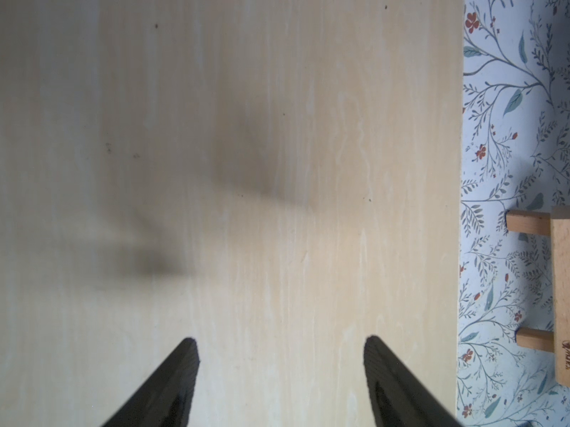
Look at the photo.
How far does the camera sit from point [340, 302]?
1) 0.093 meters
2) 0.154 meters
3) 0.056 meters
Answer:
2
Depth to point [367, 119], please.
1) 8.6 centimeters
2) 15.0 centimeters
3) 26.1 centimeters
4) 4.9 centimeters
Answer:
2
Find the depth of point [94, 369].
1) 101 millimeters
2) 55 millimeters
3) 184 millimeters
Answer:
1
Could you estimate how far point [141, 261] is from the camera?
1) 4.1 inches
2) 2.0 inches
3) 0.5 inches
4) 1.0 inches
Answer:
1
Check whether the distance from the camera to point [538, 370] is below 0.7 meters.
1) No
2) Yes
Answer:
2
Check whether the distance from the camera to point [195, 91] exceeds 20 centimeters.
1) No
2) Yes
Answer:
1
